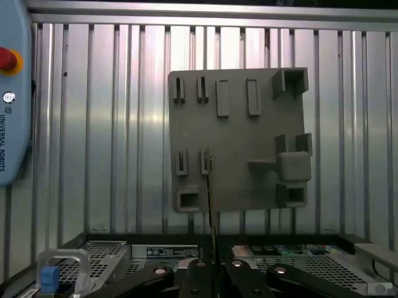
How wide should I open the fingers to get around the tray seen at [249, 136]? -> I'd estimate 20.0 centimeters.
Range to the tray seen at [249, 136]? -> I'd say 37.5 centimeters.
